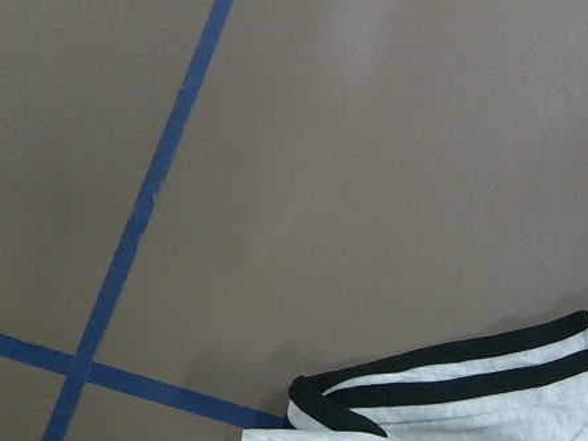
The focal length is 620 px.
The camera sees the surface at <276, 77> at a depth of 35.0 cm.
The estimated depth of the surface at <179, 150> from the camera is 33.2 cm.
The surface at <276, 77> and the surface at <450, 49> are 10.7 cm apart.
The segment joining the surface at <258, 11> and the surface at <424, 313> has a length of 19.5 cm.
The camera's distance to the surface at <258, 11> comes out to 35.9 cm.
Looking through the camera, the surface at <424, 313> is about 32.4 cm away.
